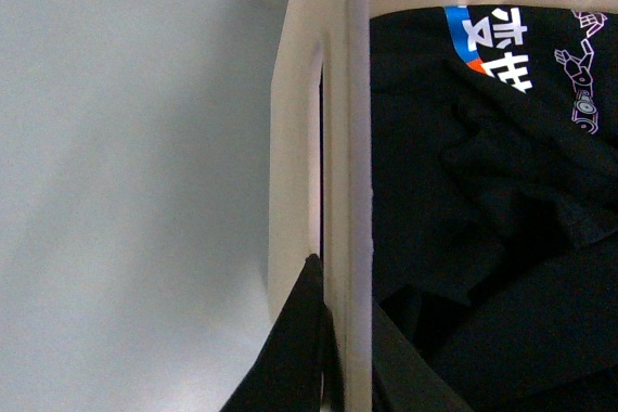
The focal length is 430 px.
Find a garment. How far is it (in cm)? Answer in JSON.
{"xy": [498, 101], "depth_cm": 24.3}
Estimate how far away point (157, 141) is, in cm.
27.6
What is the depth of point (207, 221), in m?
0.278
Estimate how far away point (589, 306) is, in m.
0.214
